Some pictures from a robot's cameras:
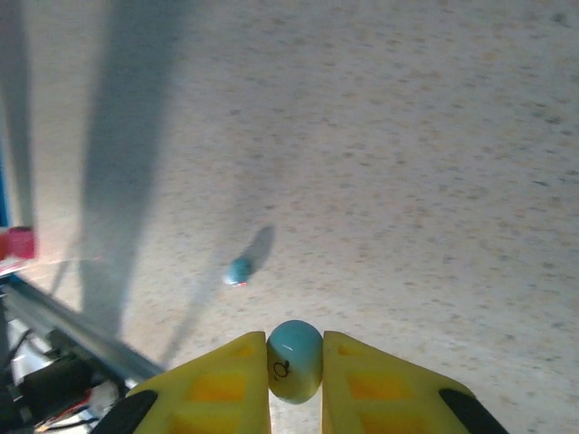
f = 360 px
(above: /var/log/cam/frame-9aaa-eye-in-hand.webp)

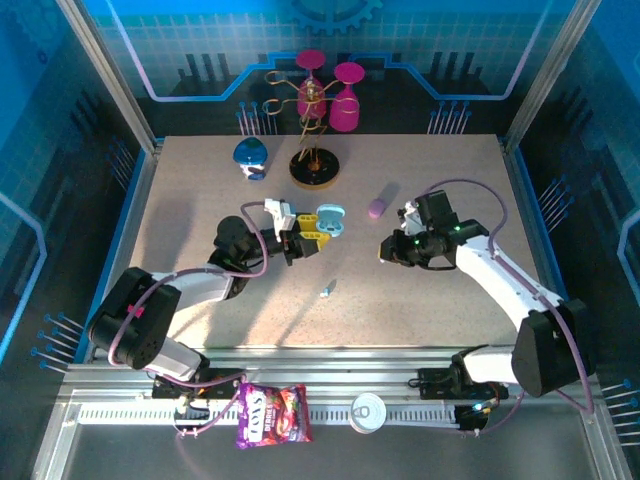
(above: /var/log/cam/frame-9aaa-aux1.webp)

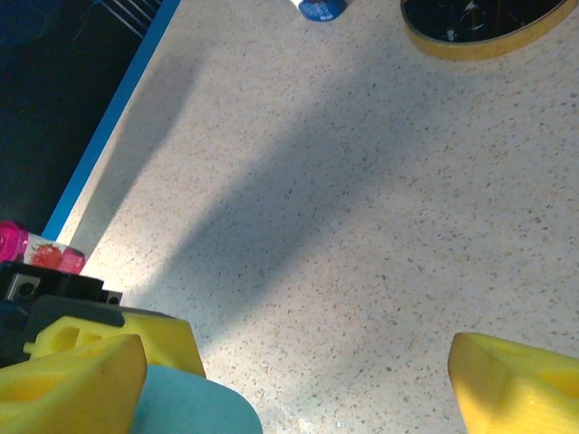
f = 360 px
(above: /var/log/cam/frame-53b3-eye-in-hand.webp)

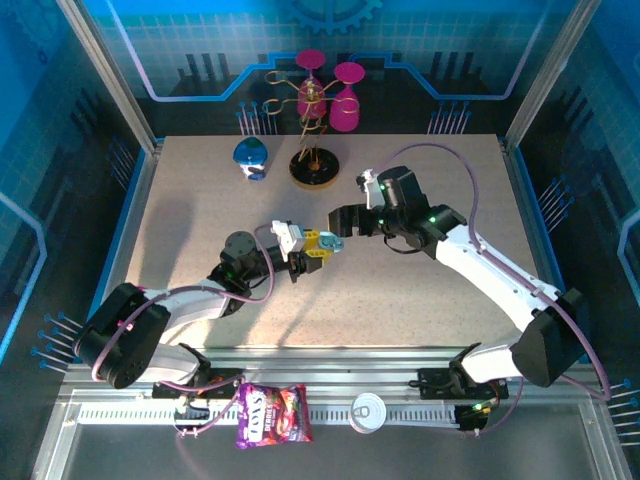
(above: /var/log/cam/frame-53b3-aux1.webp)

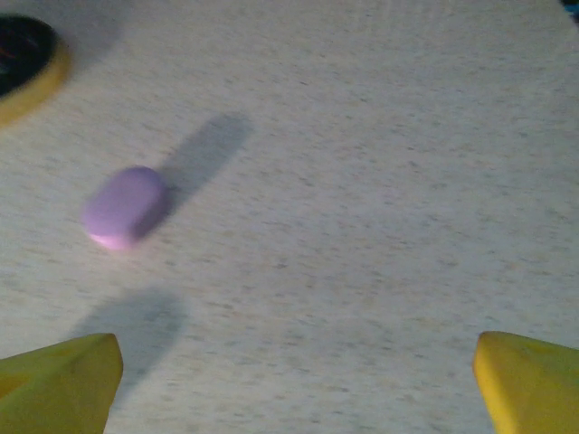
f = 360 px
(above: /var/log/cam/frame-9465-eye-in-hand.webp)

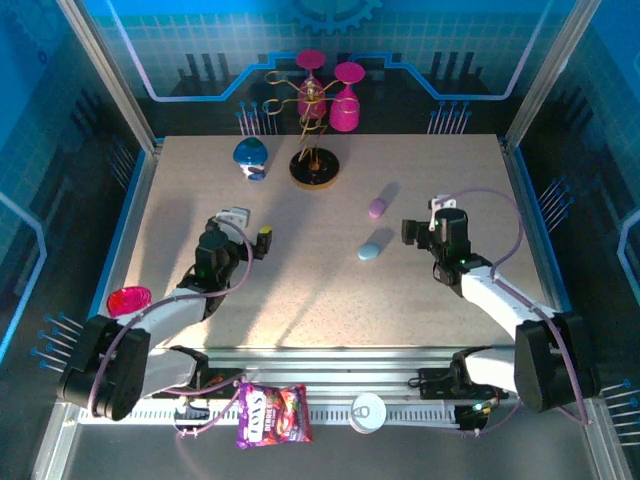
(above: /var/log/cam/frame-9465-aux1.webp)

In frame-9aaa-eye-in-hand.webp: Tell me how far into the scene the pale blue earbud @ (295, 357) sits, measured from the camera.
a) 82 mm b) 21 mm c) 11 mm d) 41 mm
a
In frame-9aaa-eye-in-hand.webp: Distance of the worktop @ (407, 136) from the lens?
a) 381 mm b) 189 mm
b
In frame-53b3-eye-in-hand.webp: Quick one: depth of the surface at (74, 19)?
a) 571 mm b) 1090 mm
a
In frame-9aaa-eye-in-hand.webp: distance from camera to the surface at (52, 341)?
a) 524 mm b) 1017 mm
a
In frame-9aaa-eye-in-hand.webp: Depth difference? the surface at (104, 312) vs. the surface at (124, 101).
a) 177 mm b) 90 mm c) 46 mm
b
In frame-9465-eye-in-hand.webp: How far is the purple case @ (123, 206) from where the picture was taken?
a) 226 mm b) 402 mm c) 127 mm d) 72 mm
a
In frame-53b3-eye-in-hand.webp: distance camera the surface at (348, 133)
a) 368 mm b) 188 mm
a
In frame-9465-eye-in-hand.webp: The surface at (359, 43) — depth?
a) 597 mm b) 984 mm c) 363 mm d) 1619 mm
c
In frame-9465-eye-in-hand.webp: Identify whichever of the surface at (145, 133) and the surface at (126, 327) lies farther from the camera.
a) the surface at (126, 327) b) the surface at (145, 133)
b
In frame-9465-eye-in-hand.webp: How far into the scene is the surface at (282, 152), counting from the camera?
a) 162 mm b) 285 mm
b
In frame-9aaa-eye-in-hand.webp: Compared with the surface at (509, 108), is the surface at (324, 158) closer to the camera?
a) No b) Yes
a
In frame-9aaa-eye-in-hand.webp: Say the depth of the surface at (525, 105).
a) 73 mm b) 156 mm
b
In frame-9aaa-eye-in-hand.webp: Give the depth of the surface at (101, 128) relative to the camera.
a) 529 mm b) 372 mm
b
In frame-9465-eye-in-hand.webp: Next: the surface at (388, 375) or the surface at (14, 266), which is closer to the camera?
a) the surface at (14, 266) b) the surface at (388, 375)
b
